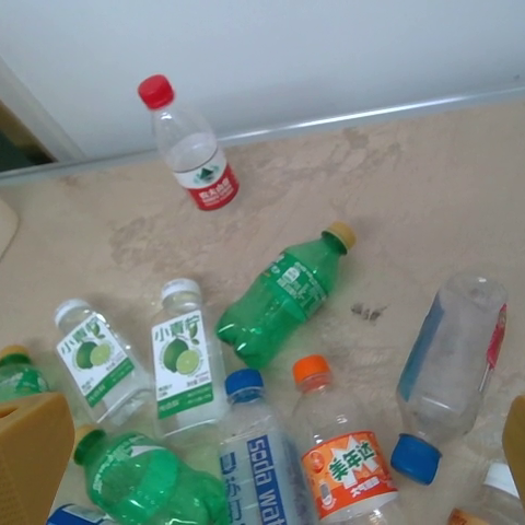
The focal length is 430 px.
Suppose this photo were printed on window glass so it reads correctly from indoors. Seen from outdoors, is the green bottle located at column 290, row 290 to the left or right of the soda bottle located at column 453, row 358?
Right.
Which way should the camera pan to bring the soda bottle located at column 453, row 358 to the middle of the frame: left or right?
Right.
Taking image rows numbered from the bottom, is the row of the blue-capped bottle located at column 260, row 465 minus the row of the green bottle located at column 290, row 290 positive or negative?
Negative.
